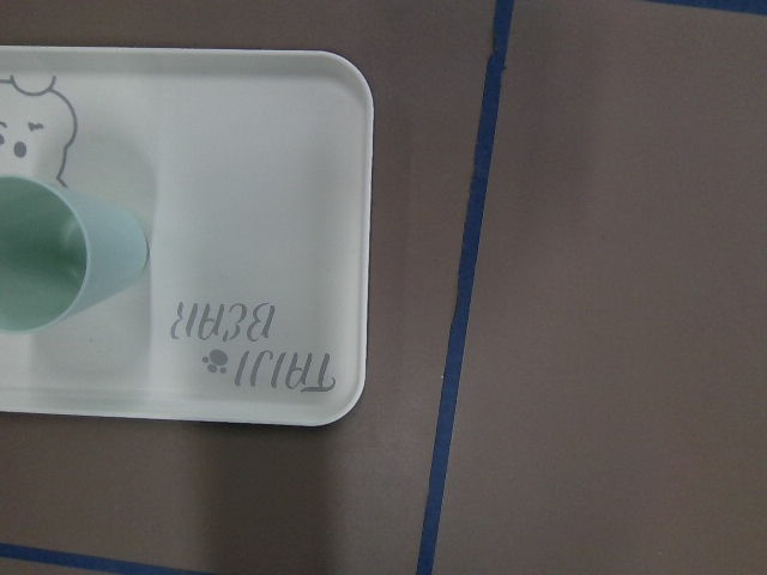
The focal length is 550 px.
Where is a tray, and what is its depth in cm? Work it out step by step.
Position in the image: (237, 150)
Edge pixels: (180, 419), (187, 50)
Span in the image = √((187 − 180)² + (419 − 50)²) = 369 px
Real span ≈ 22.4 cm
Distance = focal length × real span ÷ span in the image = 550 × 22.4 ÷ 369 = 33.4 cm
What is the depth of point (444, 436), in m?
0.350
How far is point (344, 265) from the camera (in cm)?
33.9
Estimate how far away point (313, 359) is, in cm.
34.5
